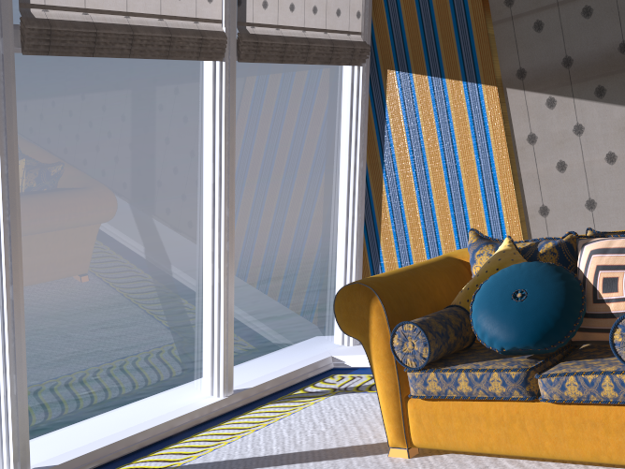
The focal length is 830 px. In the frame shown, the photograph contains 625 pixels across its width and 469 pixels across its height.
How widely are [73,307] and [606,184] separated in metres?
23.7

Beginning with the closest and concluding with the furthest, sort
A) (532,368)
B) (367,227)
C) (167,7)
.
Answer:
(532,368)
(167,7)
(367,227)

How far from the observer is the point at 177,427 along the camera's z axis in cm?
495

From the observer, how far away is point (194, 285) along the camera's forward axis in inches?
1142

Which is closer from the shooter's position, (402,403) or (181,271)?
(402,403)

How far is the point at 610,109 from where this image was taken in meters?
5.11

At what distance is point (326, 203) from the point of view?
31.5m

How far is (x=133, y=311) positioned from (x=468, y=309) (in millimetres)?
25073

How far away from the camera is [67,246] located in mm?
26639

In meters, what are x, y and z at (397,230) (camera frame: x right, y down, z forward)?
(0.62, -0.03, 6.15)

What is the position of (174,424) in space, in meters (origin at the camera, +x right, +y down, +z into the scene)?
(-0.83, 1.14, 4.96)

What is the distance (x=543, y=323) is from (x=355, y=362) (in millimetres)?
2808

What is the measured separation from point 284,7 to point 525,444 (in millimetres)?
3181

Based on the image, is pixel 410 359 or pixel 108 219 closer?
pixel 410 359

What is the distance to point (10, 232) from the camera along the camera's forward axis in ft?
13.0

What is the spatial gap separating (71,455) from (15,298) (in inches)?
40.0

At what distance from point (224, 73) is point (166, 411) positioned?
24.1 feet

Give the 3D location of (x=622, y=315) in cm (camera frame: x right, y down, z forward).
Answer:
(122, 32, 331)

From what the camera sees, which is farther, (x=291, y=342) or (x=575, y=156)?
(x=291, y=342)

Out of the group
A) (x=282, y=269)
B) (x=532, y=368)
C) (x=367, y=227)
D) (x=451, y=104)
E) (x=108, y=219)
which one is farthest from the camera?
(x=282, y=269)

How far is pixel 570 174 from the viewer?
531cm

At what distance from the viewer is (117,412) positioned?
1067 centimetres

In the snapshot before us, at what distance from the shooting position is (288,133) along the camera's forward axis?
30837mm
